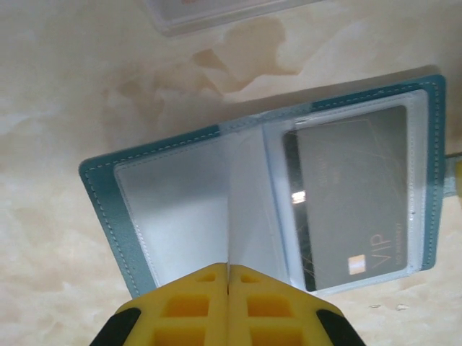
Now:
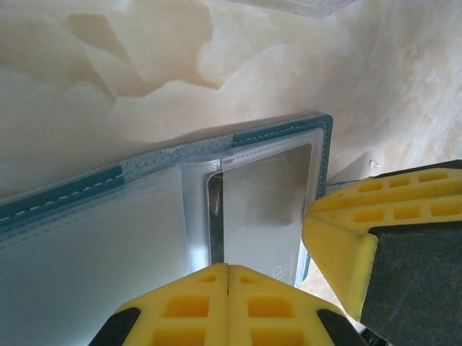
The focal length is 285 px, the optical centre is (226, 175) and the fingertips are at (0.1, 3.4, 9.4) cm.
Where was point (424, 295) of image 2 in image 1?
out of view
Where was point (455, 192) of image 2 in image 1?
out of view
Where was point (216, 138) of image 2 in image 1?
[294, 105]
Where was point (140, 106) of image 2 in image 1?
[239, 96]
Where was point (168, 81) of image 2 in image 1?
[256, 77]
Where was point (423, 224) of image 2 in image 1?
out of view
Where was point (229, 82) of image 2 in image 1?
[307, 67]
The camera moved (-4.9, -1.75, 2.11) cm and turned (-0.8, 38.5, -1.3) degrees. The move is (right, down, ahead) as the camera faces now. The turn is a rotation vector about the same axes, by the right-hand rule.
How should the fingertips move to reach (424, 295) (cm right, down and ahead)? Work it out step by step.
Same point in image 1: out of view, so can't triangulate
Depth by eye: about 8.5 cm
Right of the camera = (x - centre x) * depth / focal length = (424 - 226) * 8.5 / 285 = 5.9 cm
Down from the camera = (y - centre y) * depth / focal length = (295 - 175) * 8.5 / 285 = 3.6 cm
From the fingertips = (right, down, depth) - fingertips = (5.9, 3.6, 8.5) - (0.1, 3.4, 9.4) = (5.8, 0.2, -0.9) cm
Between the fingers? no
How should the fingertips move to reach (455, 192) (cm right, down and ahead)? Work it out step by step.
Same point in image 1: out of view, so can't triangulate
Depth by eye: about 10.6 cm
Right of the camera: about 8.7 cm
Down from the camera: about 0.7 cm
From the fingertips = (right, down, depth) - fingertips = (8.7, 0.7, 10.6) - (0.1, 3.4, 9.4) = (8.6, -2.7, 1.2) cm
Between the fingers? no
